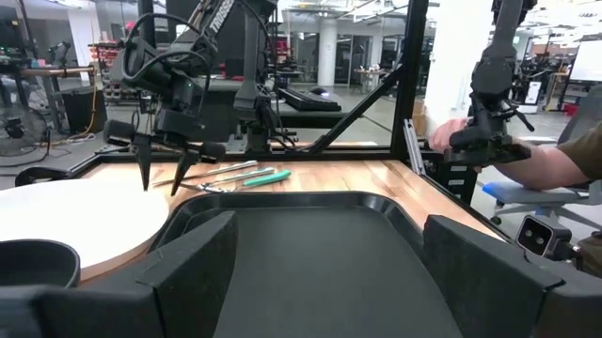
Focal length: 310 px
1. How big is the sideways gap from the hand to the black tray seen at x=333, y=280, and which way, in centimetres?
2.5 right
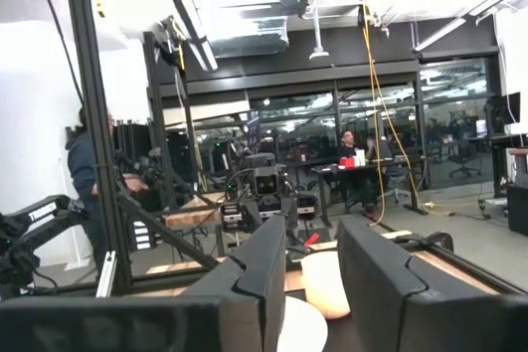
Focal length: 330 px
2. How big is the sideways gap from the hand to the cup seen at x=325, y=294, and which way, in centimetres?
5.3 right
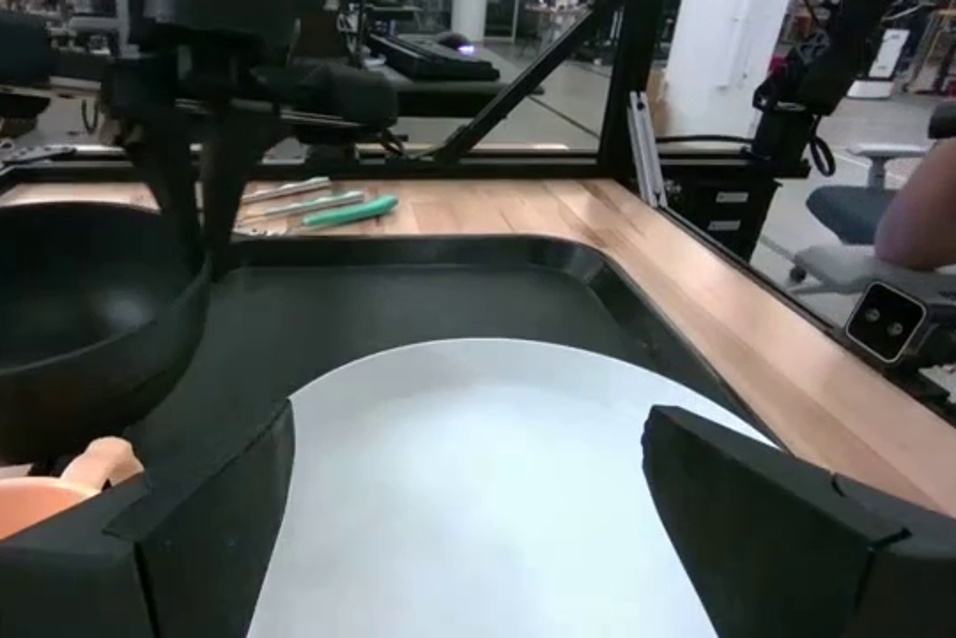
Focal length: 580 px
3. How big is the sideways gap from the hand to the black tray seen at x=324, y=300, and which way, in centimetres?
8.5 left
